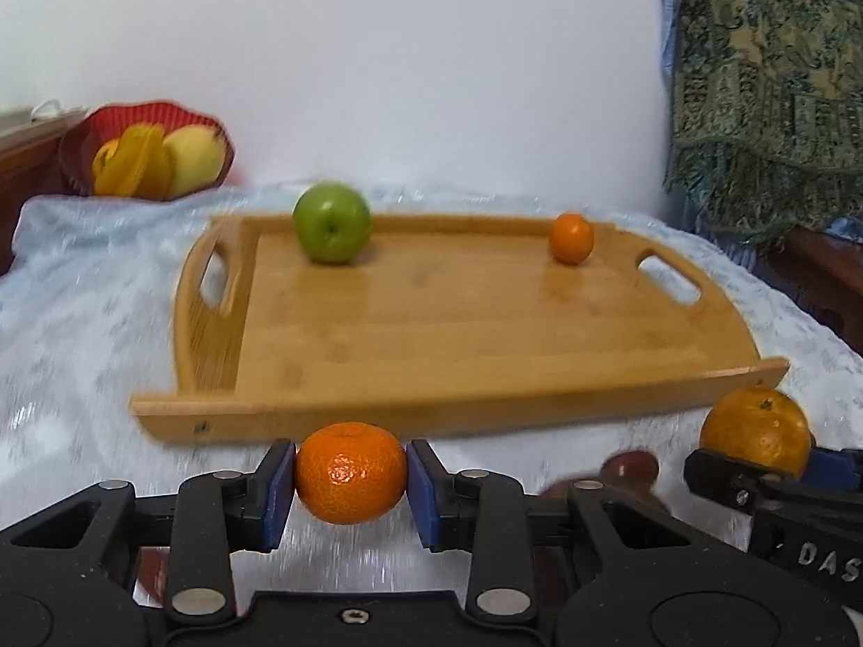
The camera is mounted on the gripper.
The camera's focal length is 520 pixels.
<question>From this photo, how wide is the glossy green apple? Use a full sentence.</question>
<answer>The physical width of the glossy green apple comes out to 2.2in.</answer>
<question>Work out which of the bamboo tray and the red fluted bowl is closer to the camera. Use a full sentence.</question>
<answer>Between the bamboo tray and the red fluted bowl, the one more in the foreground is the bamboo tray.</answer>
<question>Distance of the glossy green apple from the lens? Use a full sentence.</question>
<answer>The range from the camera to the glossy green apple is 14.0in.</answer>
